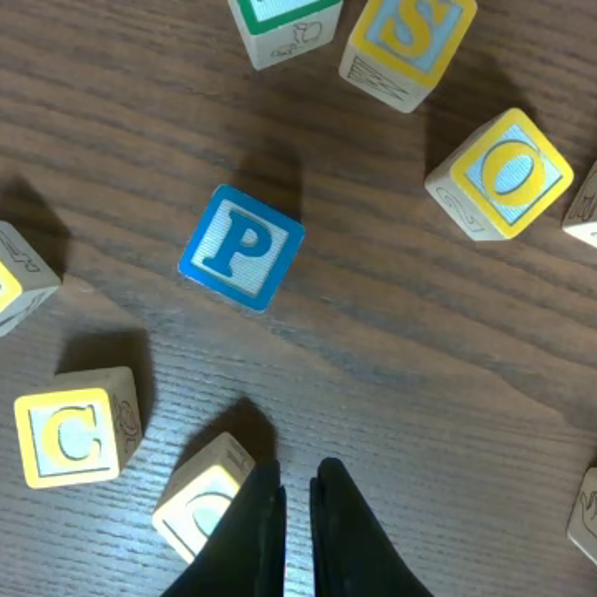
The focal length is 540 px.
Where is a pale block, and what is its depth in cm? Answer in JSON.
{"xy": [208, 481], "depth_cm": 17.0}
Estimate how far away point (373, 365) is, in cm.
19.9
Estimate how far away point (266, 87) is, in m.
0.190
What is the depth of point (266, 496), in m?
0.079
